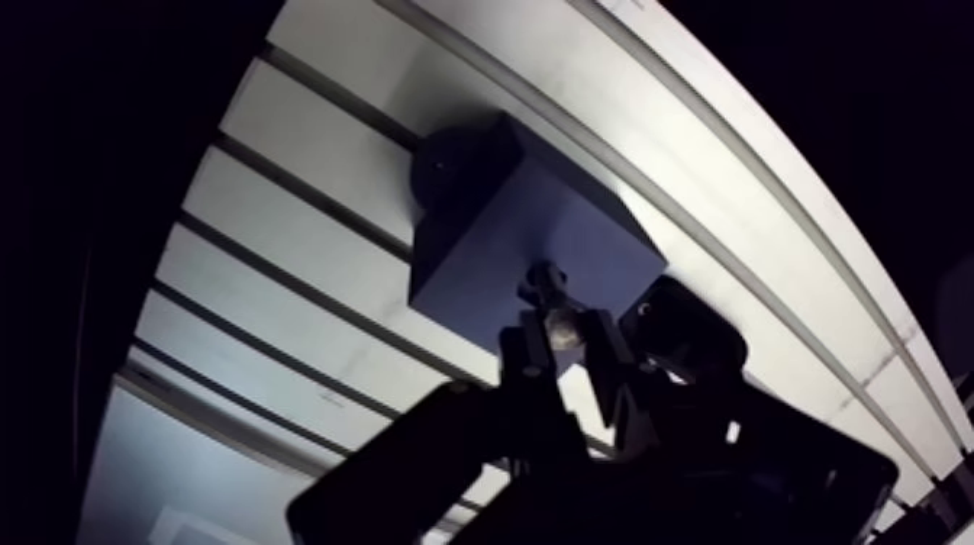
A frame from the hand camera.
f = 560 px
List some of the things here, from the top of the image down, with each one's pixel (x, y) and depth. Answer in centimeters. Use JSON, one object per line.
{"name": "black round object", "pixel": [439, 158], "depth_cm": 24.8}
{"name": "blue box", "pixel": [512, 202], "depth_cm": 19.5}

